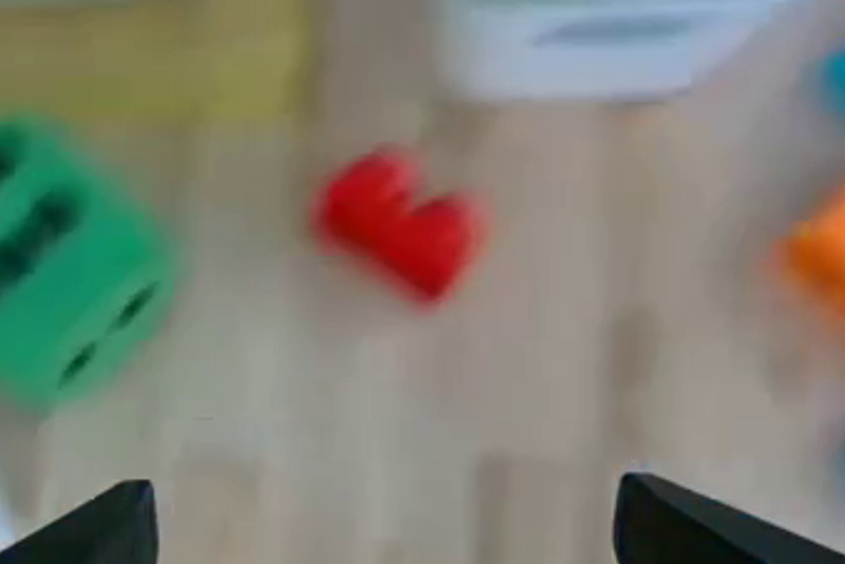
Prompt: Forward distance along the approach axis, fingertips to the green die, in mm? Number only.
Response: 164

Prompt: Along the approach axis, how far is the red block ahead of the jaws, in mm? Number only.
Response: 216

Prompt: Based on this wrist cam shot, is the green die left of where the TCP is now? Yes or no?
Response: Yes

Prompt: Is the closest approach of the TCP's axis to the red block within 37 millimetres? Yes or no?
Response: Yes

